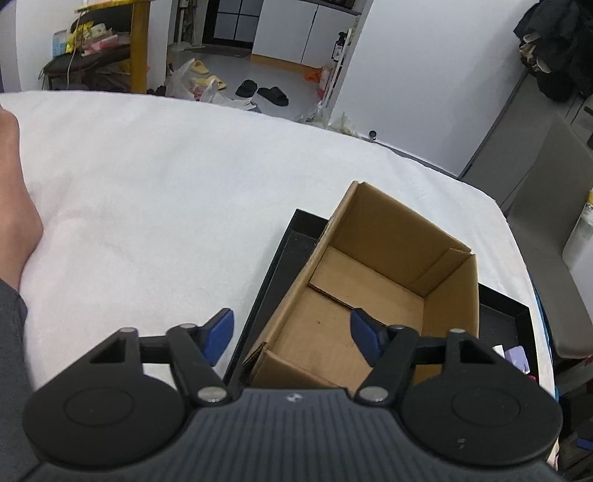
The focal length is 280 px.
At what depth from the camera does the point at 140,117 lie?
45.2 centimetres

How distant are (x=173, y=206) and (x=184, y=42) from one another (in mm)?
3005

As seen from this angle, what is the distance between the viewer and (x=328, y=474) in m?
0.036

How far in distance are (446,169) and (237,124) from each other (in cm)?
149.4

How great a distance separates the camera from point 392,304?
0.288 metres

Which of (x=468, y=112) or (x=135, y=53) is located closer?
(x=135, y=53)

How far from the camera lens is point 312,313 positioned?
26.2 centimetres

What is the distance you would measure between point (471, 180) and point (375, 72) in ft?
2.753

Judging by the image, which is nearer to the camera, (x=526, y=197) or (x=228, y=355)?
(x=228, y=355)

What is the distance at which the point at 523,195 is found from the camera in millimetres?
581

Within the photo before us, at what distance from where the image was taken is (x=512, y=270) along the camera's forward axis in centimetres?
41.3

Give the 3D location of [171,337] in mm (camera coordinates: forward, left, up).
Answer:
(88, 43, -32)

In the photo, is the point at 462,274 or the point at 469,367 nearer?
the point at 469,367

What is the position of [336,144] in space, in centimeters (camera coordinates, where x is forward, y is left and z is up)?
(52.0, -8.6, 20.9)

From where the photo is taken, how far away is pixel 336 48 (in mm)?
1347

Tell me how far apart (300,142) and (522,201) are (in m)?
0.663

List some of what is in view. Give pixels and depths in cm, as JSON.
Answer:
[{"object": "white cloth", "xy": [167, 185], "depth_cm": 34.8}, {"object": "black tray", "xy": [274, 267], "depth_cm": 29.5}, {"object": "open cardboard box", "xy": [371, 297], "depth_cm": 29.0}]

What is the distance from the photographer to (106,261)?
0.836 feet
